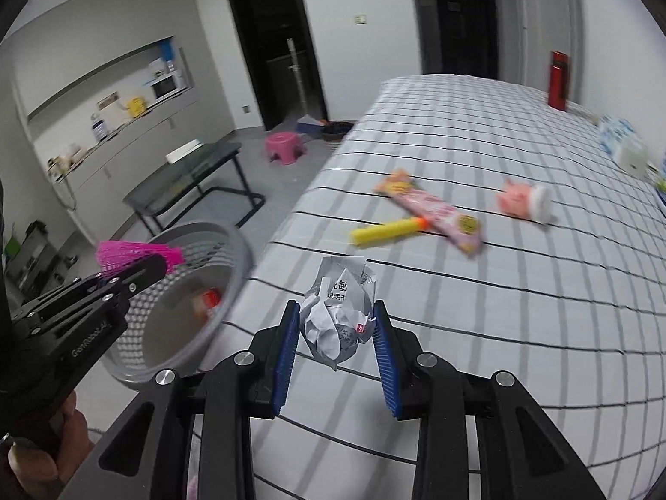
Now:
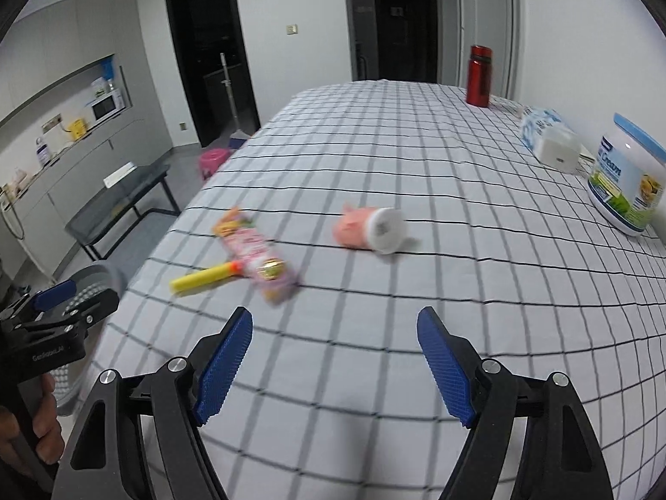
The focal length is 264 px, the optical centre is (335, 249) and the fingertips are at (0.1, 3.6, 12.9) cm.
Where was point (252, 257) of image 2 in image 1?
[441, 213]
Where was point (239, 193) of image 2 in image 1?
[386, 160]
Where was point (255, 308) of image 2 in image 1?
[453, 260]
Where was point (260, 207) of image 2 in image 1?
[417, 174]
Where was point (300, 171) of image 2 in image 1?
[440, 148]
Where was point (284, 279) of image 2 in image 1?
[477, 236]
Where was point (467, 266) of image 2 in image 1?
[592, 241]
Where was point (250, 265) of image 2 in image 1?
[441, 221]
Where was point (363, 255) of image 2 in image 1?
[524, 223]
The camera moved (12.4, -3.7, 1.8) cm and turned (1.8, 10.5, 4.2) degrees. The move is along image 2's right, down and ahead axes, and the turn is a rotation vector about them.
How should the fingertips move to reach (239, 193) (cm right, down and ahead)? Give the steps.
Match in image 1: (386, 160)
Lens distortion: too large to triangulate
Depth: about 32.5 cm
Right of the camera: about -12.6 cm
Down from the camera: about -7.3 cm
From the fingertips = (right, down, depth) - fingertips = (-12.6, -7.3, 32.5) - (0.1, 3.6, 12.9) = (-12.7, -10.9, 19.6) cm
Between the fingers? no
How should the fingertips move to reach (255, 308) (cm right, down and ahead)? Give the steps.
Match in image 1: (453, 260)
Lens distortion: too large to triangulate
Depth: about 20.3 cm
Right of the camera: about -6.5 cm
Down from the camera: about 4.7 cm
From the fingertips = (right, down, depth) - fingertips = (-6.5, 4.7, 20.3) - (0.1, 3.6, 12.9) = (-6.6, 1.1, 7.4) cm
Between the fingers? no
